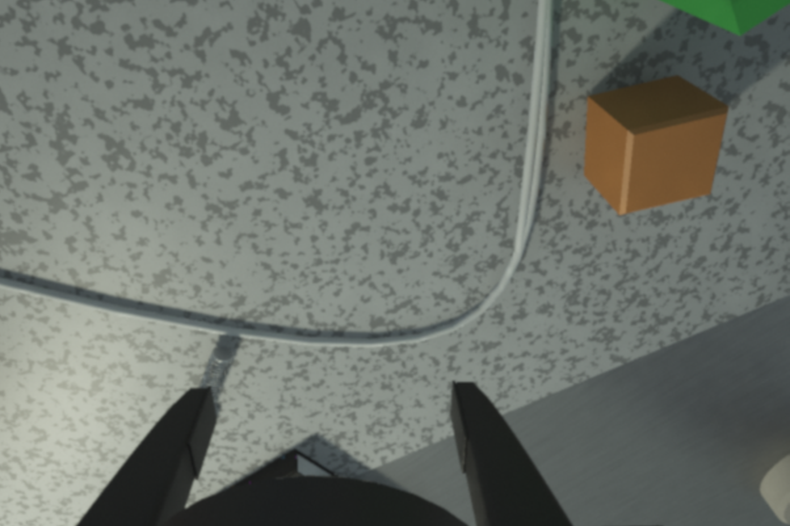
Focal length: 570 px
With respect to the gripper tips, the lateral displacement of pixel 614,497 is 18cm to the right.
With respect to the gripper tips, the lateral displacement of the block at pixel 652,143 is 10cm to the right.
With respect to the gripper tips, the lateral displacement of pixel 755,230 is 19cm to the right.
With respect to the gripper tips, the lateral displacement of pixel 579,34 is 8cm to the right.
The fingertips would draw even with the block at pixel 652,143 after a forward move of 7cm.
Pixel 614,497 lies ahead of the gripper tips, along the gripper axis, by 16cm.
